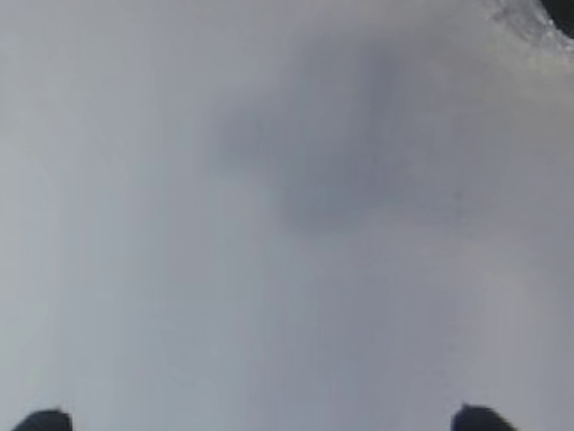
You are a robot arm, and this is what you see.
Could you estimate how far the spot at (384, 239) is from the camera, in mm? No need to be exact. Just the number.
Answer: 287
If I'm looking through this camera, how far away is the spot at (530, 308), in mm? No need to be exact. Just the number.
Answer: 299
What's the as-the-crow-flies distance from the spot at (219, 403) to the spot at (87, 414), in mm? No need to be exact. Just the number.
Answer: 42
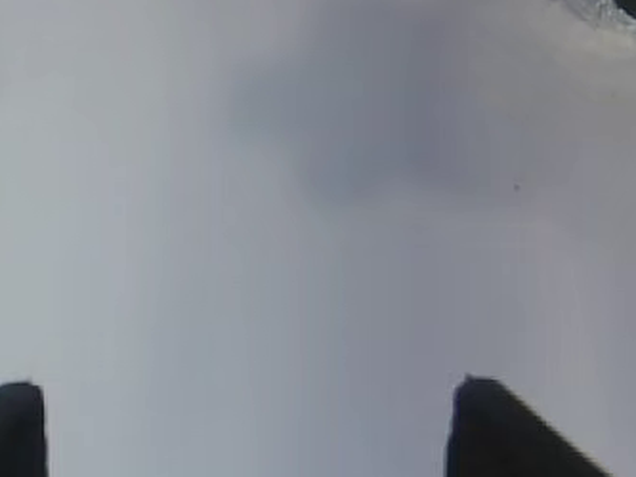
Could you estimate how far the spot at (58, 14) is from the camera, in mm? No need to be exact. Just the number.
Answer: 263
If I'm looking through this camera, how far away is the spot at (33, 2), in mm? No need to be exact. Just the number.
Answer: 261
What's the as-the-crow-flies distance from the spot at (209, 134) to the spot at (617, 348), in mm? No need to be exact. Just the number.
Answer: 144
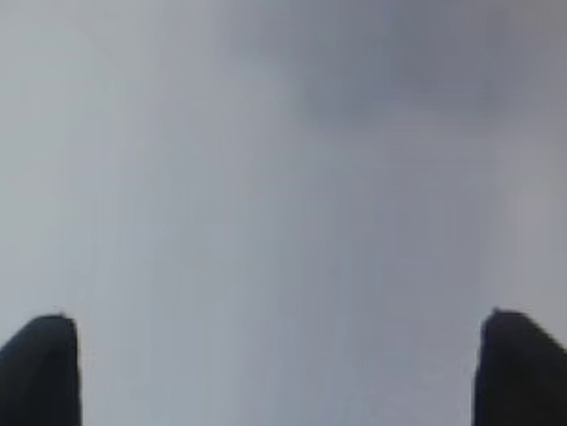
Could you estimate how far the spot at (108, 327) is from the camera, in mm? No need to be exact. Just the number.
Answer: 274
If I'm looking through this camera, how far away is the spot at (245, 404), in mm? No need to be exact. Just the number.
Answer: 285
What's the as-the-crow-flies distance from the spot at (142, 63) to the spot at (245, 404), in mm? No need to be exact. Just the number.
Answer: 107
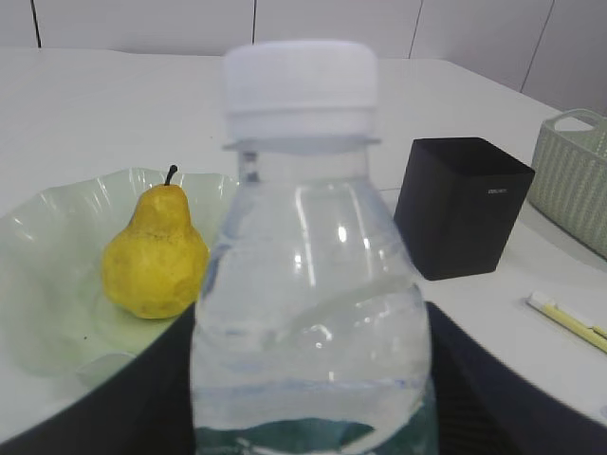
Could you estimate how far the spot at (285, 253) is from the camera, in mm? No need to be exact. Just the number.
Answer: 89
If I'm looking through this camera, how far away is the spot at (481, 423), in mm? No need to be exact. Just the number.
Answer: 75
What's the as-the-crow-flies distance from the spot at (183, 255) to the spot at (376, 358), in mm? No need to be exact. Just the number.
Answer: 242
